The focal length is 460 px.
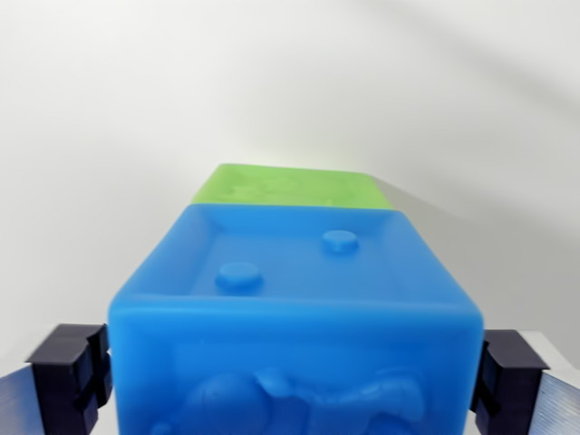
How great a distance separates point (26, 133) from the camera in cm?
16.0

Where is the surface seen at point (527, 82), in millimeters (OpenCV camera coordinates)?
(78, -46, 156)

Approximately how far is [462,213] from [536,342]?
7.5 centimetres

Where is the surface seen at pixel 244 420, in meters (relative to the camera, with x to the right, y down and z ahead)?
(-0.008, 0.032, 0.072)

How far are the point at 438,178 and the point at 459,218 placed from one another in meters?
0.02

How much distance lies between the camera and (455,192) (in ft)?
0.55

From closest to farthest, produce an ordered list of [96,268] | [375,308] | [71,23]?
[375,308], [71,23], [96,268]

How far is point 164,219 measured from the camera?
0.553 feet

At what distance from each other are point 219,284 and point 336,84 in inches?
3.98

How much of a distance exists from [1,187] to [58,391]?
4.18 inches

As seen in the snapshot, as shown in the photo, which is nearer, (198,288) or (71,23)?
(198,288)

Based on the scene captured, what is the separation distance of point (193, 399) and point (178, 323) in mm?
13

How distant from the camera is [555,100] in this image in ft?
0.52

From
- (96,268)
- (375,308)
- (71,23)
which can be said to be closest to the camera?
(375,308)

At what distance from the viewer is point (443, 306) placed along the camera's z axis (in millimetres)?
71

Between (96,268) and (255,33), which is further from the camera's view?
(96,268)

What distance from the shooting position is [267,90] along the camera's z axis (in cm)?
15.6

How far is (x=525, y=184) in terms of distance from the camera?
16.6 cm

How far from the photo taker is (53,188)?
0.541 feet

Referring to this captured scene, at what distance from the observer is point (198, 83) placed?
0.15m

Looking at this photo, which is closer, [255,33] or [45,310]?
[255,33]

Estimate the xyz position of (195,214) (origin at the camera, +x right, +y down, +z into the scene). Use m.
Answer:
(-0.023, -0.001, 0.102)

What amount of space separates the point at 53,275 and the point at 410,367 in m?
0.15
